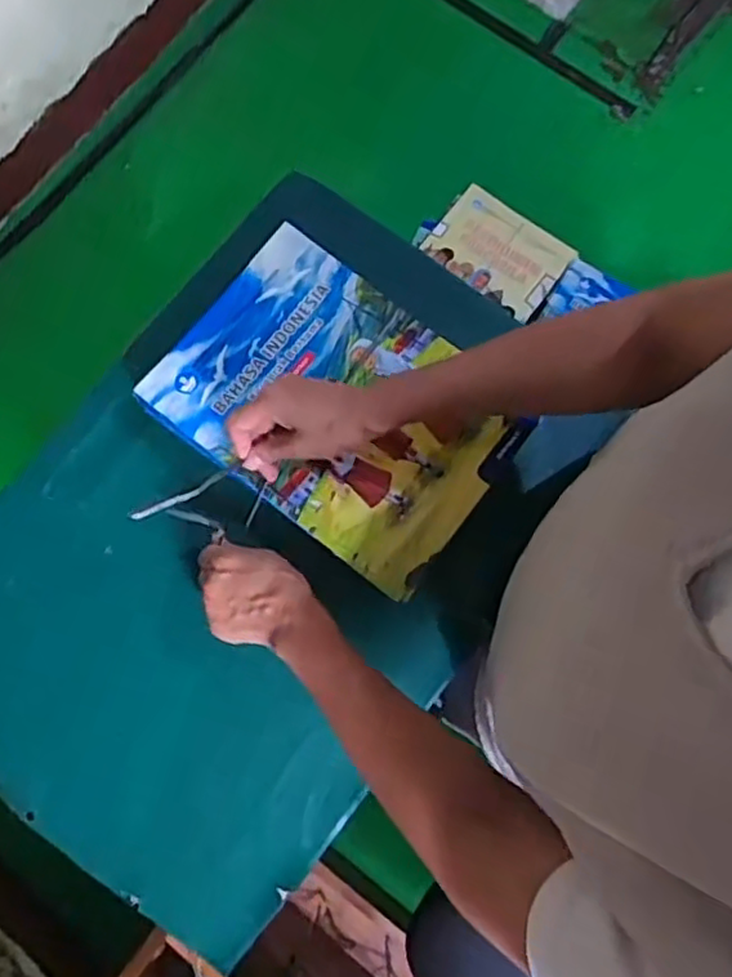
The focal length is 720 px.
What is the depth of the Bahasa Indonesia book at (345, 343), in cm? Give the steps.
Opposite edges: (206, 310), (472, 510)
Real size ≈ 29.3 cm
Size in the image = sqrt((472 - 206)^2 + (510 - 310)^2) = 333 px
Distance from the camera = focal length * real size / size in the image = 720 * 29.3 / 333 = 63.4 cm
